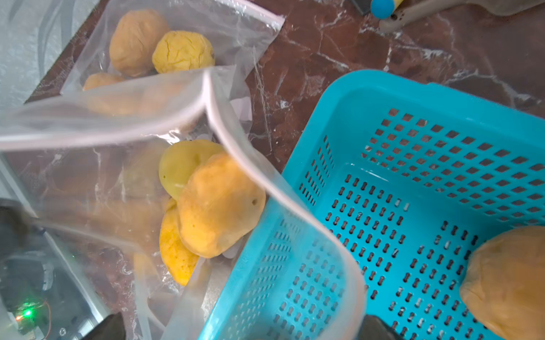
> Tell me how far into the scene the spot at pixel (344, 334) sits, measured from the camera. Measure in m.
0.103 meters from the camera.
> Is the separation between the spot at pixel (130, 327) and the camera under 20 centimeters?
no
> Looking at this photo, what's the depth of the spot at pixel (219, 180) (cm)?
Somewhere near 15.1 centimeters.
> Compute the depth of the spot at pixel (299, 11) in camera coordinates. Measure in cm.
Roughly 33.9 centimeters.
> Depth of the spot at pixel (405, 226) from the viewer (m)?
About 0.269 meters from the camera.
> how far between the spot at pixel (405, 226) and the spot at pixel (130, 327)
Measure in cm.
Just about 34.5 centimeters.
